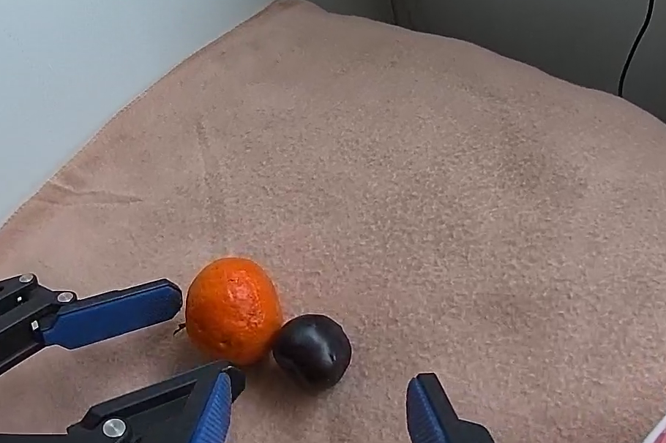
1. How wide do my fingers need to spread to hold the plum at pixel [312, 351]? No need to be exact.
27 mm.
2. How far off is the plum at pixel [312, 351] from whoever took this picture? No need to be exact.
151 mm.
